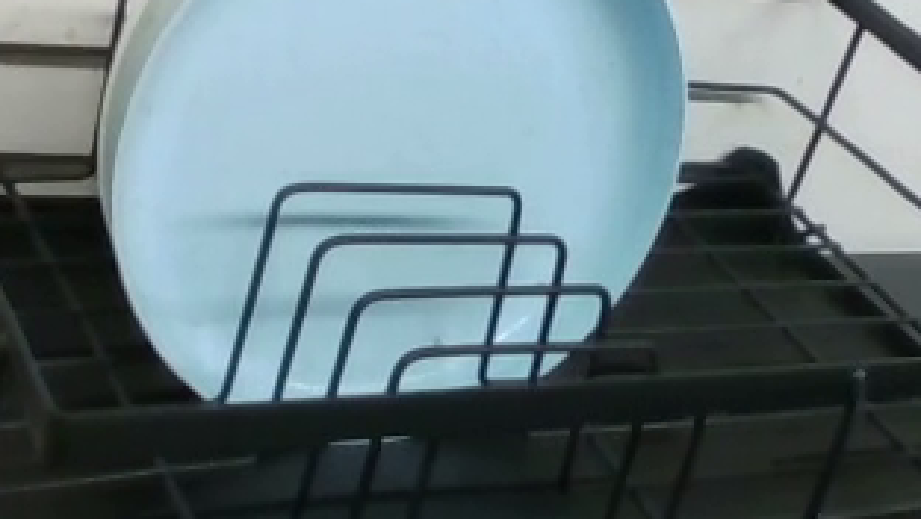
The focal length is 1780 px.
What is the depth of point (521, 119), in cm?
59.9
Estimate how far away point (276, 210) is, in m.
0.564
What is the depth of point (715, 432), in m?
0.682
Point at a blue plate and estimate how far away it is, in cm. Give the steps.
Position in the image: (447, 28)
Opposite edges: (120, 144), (683, 110)
Apparent size = sqrt((683 - 120)^2 + (144 - 110)^2) = 564 px
Real size ≈ 19.0 cm
Depth = focal length * real size / apparent size = 1780 * 19.0 / 564 = 60.0 cm
